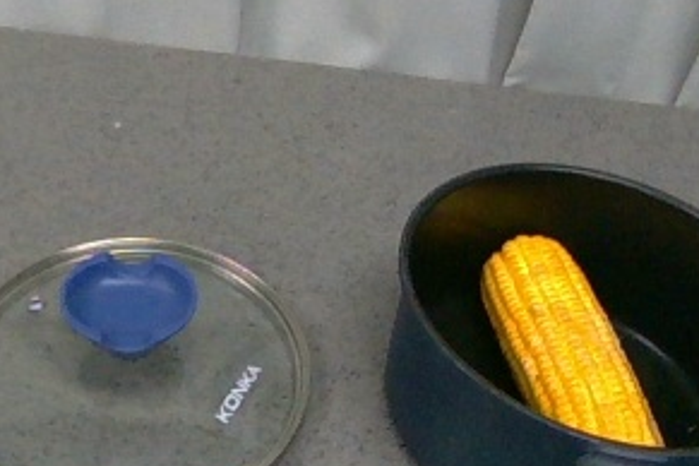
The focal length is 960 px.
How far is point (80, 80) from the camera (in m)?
0.681
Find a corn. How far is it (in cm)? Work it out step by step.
Location: (558, 339)
Endpoints: (514, 377), (614, 329)
Span in pixels = sqrt((614 - 514)^2 + (377 - 329)^2) = 111 px
Physical span ≈ 4.8 cm
Depth = focal length * physical span / span in pixels = 960 * 4.8 / 111 = 41.5 cm
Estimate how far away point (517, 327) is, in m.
0.429
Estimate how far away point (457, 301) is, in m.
0.486
